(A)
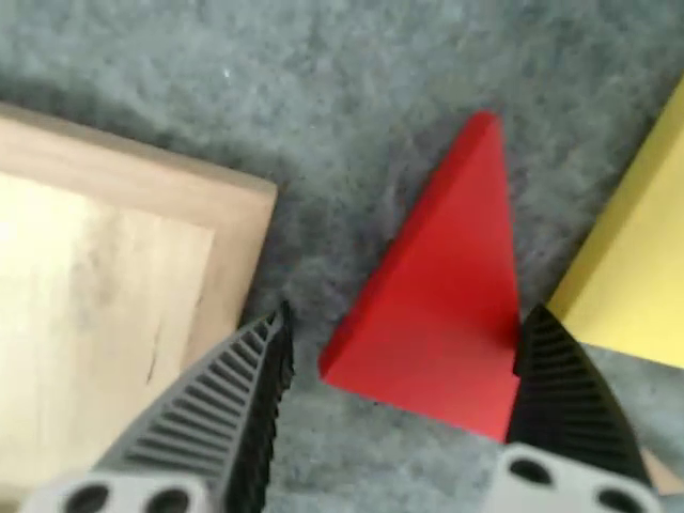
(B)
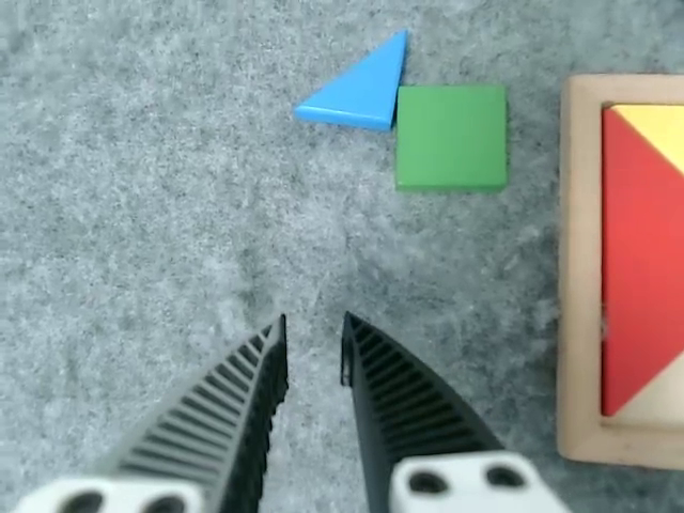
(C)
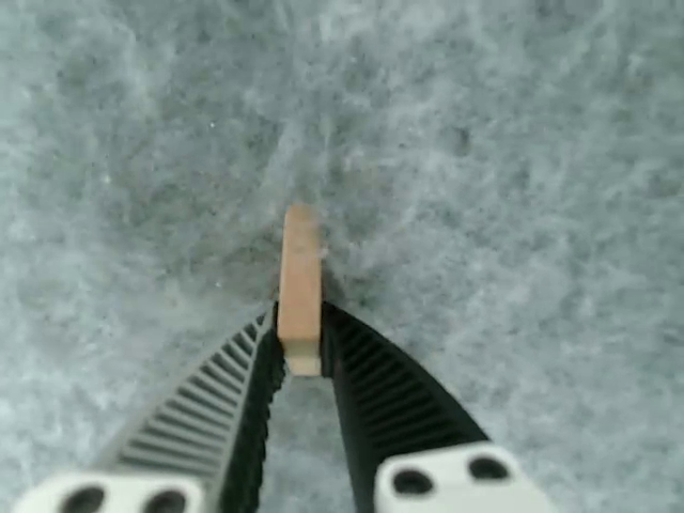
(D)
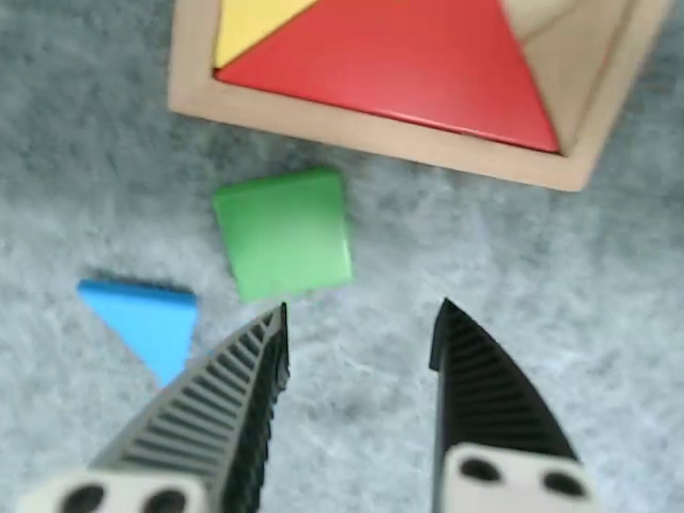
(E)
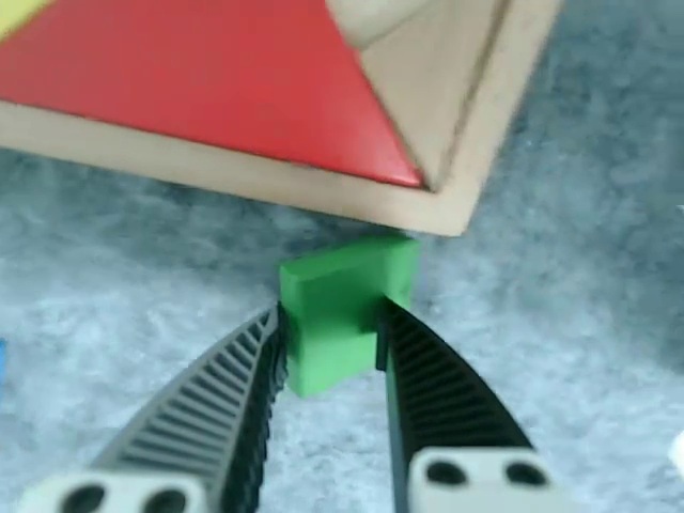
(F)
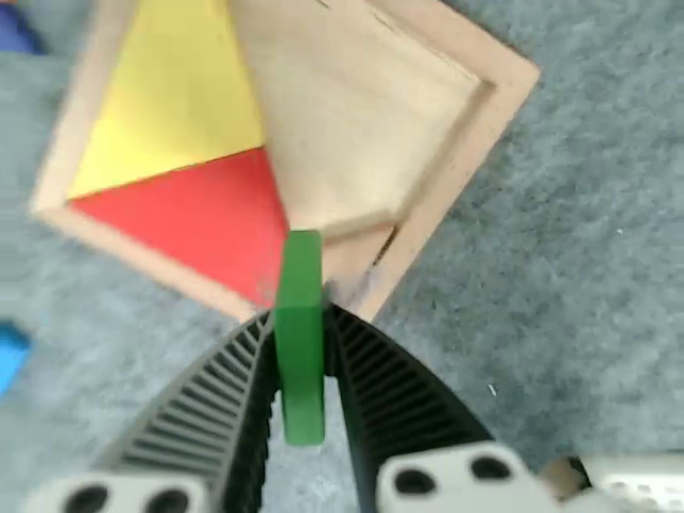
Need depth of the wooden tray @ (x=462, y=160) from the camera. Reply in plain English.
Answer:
That's 14.8 centimeters.
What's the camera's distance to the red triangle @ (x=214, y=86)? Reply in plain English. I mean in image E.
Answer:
Roughly 9.6 centimeters from the viewpoint.
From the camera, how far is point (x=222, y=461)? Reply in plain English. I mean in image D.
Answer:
Estimated at 7.6 centimeters.
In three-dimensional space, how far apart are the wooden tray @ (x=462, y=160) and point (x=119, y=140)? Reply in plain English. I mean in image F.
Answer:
That's roughly 10.4 centimeters.
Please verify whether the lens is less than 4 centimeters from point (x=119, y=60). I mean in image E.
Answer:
No
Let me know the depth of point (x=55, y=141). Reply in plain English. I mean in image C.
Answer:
The depth is 11.4 centimeters.
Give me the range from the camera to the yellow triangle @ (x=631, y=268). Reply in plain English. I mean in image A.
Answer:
Around 10.9 centimeters.
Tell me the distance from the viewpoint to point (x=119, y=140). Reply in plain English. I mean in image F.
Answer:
Its depth is about 14.8 centimeters.
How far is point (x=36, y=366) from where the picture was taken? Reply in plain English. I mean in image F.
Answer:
Depth: 18.9 centimeters.
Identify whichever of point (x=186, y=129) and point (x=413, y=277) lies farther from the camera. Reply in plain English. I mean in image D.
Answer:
It would be point (x=413, y=277).
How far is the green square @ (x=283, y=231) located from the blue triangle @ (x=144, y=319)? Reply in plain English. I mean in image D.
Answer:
It comes to 4.9 centimeters.
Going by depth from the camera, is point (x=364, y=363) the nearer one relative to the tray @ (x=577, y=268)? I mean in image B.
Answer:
Yes
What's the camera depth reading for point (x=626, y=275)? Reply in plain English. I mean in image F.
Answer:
About 17.1 centimeters from the camera.
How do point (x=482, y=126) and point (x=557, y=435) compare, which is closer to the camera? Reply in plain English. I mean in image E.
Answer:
Looks like point (x=482, y=126).
